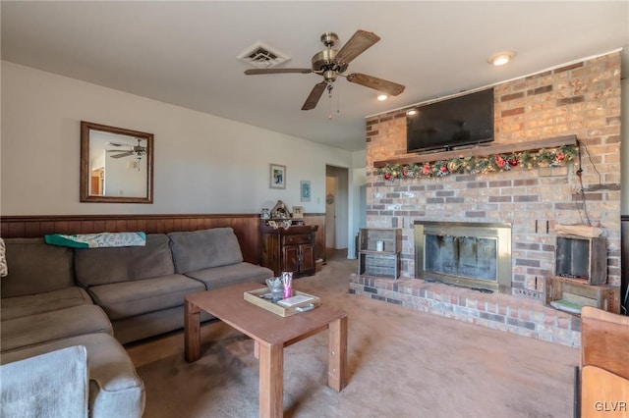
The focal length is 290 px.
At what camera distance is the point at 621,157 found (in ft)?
8.93

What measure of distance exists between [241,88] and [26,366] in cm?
278

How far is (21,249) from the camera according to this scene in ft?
7.53

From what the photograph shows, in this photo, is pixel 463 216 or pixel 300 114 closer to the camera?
pixel 463 216

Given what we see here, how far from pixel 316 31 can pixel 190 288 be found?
2.33 meters

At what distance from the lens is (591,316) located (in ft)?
4.44

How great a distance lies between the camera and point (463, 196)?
3162 millimetres

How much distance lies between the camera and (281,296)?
6.58 feet

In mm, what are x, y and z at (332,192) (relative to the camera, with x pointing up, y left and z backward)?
(417, -468, -7375)

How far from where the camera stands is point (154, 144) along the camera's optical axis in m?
3.39

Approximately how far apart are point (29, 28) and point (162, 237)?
1.95 metres

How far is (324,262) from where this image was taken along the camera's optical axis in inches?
219

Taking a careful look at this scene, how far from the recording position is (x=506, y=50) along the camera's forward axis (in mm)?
2283

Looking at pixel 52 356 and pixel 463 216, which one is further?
pixel 463 216

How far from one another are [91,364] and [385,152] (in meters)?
3.50

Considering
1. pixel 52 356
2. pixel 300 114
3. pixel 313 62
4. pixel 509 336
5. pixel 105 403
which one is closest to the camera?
pixel 52 356

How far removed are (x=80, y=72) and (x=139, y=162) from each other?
3.20 ft

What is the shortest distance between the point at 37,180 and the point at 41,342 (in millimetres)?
1902

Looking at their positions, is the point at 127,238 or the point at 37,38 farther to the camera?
the point at 127,238

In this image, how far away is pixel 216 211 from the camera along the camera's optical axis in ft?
13.2

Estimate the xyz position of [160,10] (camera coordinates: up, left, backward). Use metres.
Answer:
(1.27, 0.98, -1.83)

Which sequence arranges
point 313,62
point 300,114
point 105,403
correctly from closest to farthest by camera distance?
point 105,403 → point 313,62 → point 300,114

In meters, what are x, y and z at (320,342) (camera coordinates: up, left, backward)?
(-1.11, -0.05, -2.38)
